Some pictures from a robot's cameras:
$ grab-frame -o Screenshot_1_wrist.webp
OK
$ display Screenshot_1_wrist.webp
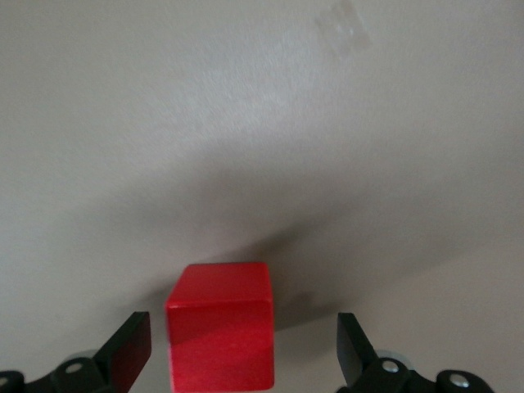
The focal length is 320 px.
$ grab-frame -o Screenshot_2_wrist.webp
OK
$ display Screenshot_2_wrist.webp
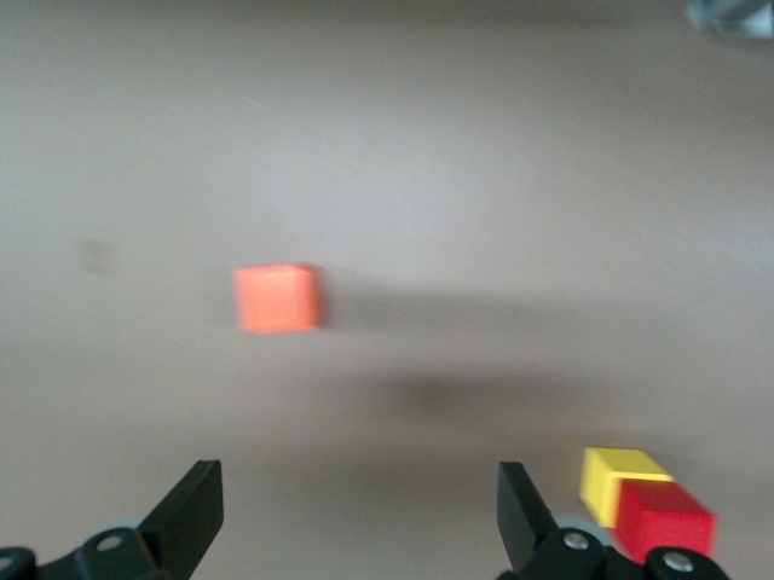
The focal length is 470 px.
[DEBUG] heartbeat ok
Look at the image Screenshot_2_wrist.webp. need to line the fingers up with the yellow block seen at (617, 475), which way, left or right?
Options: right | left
right
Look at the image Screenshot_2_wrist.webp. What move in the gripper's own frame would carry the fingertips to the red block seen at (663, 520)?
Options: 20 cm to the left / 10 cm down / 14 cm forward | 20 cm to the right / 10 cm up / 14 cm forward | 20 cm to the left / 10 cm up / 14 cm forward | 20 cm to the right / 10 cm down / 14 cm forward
20 cm to the right / 10 cm down / 14 cm forward
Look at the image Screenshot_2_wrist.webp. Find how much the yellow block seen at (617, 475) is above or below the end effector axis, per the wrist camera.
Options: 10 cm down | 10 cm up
10 cm down
